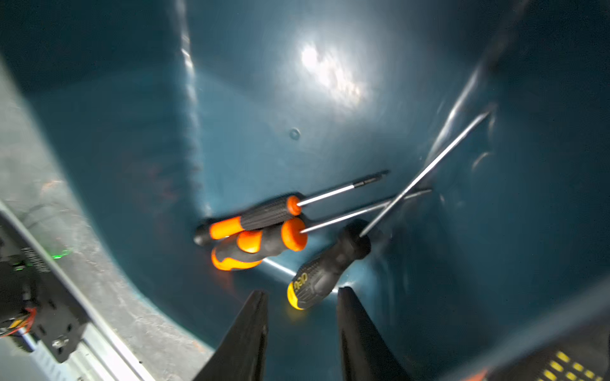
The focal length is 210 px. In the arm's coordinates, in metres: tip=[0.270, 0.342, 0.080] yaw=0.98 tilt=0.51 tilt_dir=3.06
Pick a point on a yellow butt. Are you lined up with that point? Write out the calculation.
Yellow butt: at (292, 297)
Where the gripper would land: (316, 273)
Error right in the image ≈ -0.018 m
Error up in the image ≈ -0.020 m
Image right, in the arm's axes = (cos(yaw), sin(yaw)) = (cos(0.98), sin(0.98)) = (0.557, 0.830)
Image up, in the arm's axes = (-sin(yaw), cos(yaw)) = (-0.830, 0.557)
Move = error right × image right + error up × image up = -0.018 × (0.557, 0.830) + (-0.020) × (-0.830, 0.557) = (0.007, -0.026) m
Goal = tip + move = (0.270, 0.342) + (0.007, -0.026) = (0.277, 0.316) m
Distance to move = √(0.007² + (-0.026)²) = 0.027 m
Lined up (within 0.02 m)? 0.027 ≥ 0.02, so no
